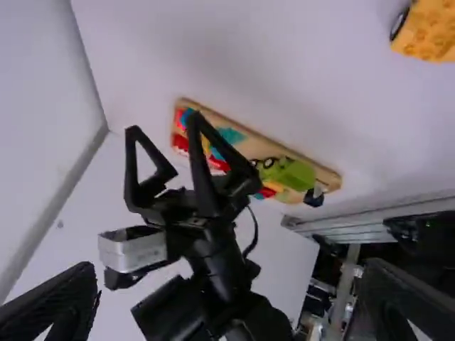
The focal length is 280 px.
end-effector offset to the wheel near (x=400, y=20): Right 15.3 centimeters, up 8.8 centimeters and forward 21.3 centimeters.
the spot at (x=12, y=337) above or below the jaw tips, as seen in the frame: Below.
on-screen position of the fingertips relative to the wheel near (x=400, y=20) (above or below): Below.
